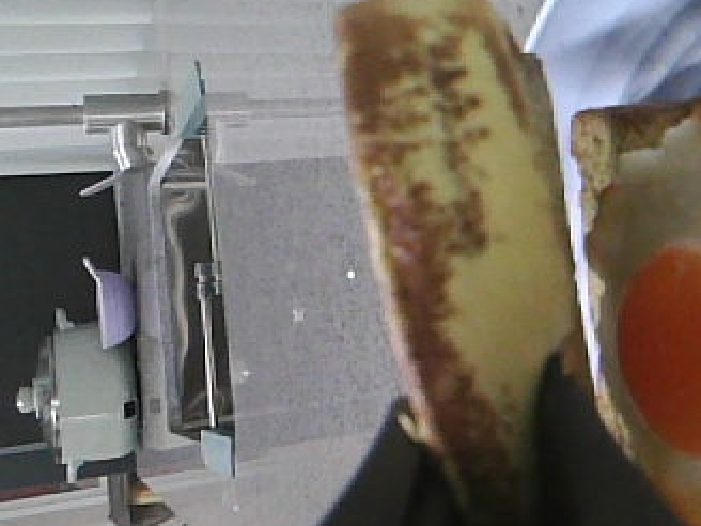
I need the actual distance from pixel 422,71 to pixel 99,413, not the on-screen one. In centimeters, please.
181.7 cm.
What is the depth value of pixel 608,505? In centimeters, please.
8.7 cm.
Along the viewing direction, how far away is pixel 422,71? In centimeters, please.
10.7 cm.
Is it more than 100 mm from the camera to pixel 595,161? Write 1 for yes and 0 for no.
1
